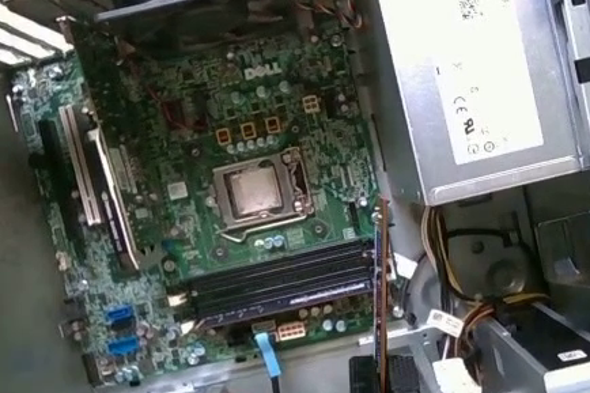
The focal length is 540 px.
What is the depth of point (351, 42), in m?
0.393
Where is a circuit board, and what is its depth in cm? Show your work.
Position in the image: (176, 118)
Edges: (48, 219), (371, 148)
Apparent size = √((371 − 48)² + (219 − 148)²) = 331 px
Actual size ≈ 24.4 cm
Distance from the camera = focal length × actual size / apparent size = 540 × 24.4 / 331 = 39.8 cm
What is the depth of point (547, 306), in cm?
35.7
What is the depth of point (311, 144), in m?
0.393
